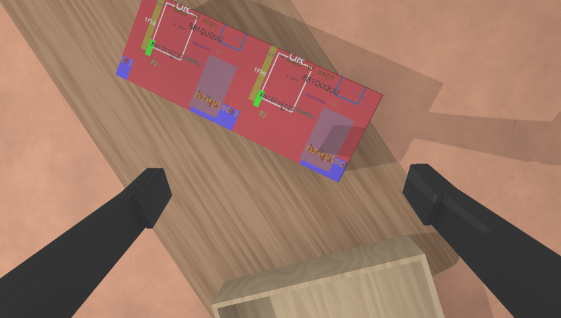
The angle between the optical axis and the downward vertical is 9 degrees.
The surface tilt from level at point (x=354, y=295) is 0 degrees.
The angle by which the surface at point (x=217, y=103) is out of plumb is 90 degrees.
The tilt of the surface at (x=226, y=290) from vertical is 0 degrees.
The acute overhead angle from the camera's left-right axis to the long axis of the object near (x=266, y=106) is 25 degrees.
